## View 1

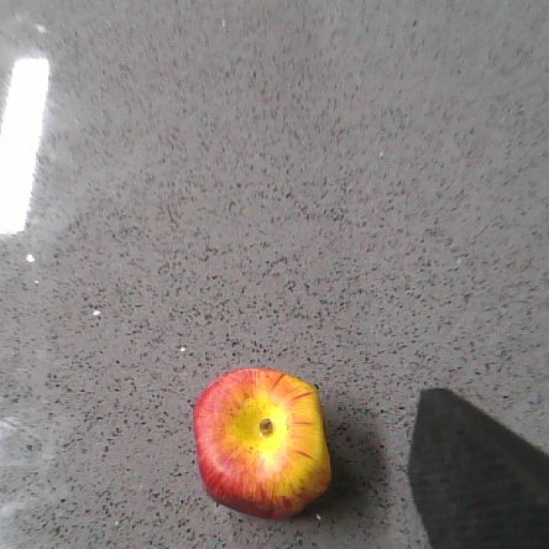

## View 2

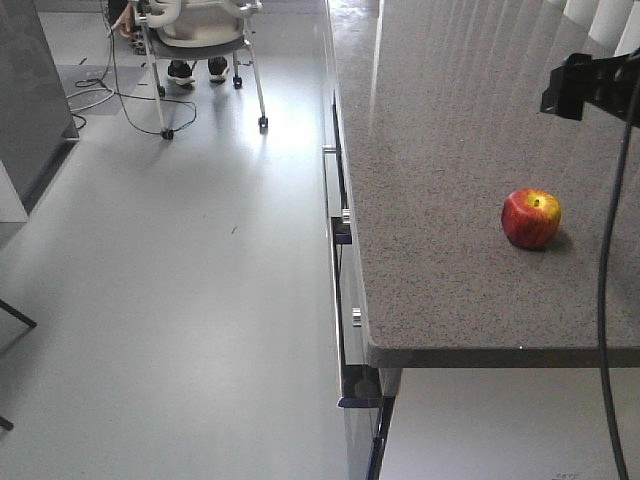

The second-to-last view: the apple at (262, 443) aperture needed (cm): 6
